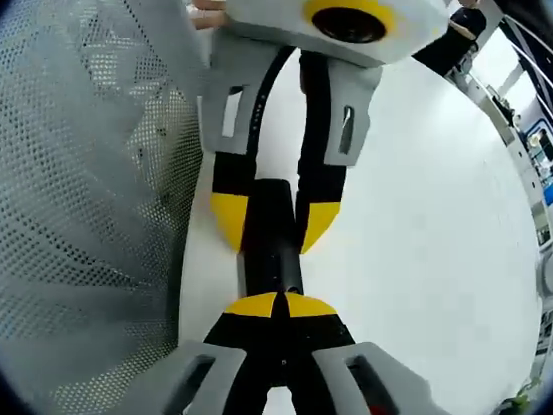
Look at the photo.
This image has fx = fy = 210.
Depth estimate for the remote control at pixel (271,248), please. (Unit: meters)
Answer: 0.137
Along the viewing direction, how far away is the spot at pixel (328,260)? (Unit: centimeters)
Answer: 15.5
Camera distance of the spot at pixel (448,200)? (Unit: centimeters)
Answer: 21.3
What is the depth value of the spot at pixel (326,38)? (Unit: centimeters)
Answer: 6.2
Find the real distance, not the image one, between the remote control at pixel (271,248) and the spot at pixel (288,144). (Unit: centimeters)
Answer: 10.1
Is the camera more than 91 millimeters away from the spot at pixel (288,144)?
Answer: Yes.
